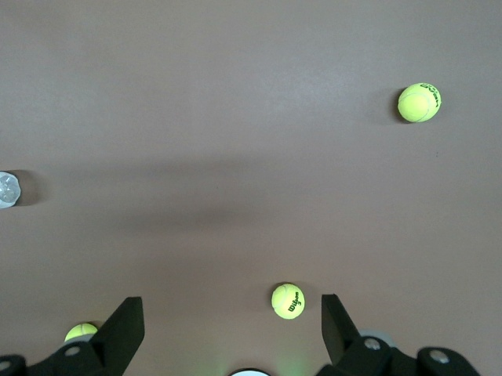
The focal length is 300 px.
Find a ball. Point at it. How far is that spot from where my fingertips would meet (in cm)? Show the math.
Where the fingertips would meet: pixel (232, 299), depth ≈ 16.4 cm
Ball: pixel (419, 103), depth ≈ 51.2 cm
Ahead = object depth - fingertip depth = 51.2 - 16.4 = 34.8 cm
Right of the fingertips ≈ 29.4 cm
Down from the fingertips ≈ -20.5 cm
Total distance = √(ahead² + right² + down²) = √(34.8² + 29.4² + (-20.5)²) = 50.0 cm
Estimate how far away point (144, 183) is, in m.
0.611
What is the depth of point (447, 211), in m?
0.606
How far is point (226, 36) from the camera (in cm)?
54.4
